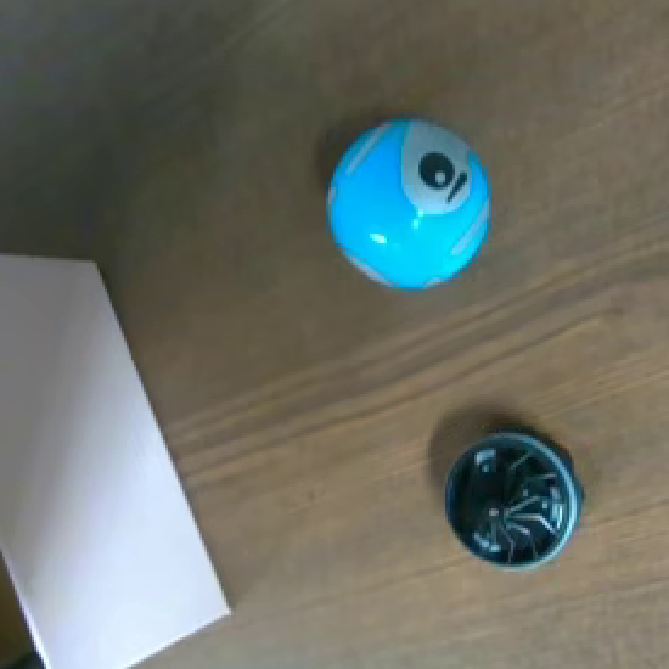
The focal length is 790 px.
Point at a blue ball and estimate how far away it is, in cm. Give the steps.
Pixel: (407, 205)
Edge pixels: (352, 262), (467, 146)
Size in pixels = √((467 − 352)² + (262 − 146)²) = 163 px
True size ≈ 5.7 cm
Depth = focal length × true size ÷ size in pixels = 790 × 5.7 ÷ 163 = 27.6 cm
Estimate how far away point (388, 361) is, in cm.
34.0
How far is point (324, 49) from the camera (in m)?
0.337
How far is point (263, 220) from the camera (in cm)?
35.7
